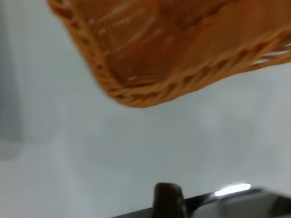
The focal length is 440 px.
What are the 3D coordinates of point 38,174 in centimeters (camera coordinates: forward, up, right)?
(48.1, -7.2, -11.8)

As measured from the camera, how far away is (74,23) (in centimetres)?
29.6

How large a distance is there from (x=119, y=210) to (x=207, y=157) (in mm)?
117

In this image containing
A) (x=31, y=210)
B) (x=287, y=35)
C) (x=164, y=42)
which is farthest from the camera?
(x=31, y=210)

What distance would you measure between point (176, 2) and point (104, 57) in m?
0.086

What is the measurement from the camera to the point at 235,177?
0.376 meters

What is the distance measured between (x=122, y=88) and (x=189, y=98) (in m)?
0.096

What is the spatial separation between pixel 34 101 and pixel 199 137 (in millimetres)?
180

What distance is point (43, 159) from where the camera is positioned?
47.1cm

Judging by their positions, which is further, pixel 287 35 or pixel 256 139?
pixel 256 139

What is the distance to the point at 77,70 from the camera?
0.415 metres

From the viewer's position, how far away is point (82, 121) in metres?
0.431

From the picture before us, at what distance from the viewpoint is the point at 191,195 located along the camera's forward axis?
15.77 inches

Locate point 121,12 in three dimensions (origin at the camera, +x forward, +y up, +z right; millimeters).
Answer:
(327, 73, -18)

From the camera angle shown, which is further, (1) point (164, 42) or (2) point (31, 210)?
(2) point (31, 210)

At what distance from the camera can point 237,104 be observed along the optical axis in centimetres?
35.6

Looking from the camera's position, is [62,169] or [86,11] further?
[62,169]

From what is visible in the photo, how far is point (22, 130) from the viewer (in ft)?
1.550

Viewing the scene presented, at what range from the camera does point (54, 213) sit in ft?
1.600

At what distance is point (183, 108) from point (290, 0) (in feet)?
0.463

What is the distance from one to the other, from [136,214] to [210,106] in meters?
0.141

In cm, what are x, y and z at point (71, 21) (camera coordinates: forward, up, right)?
(29.4, 6.0, -5.1)

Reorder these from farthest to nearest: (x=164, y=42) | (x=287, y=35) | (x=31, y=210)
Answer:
(x=31, y=210)
(x=164, y=42)
(x=287, y=35)
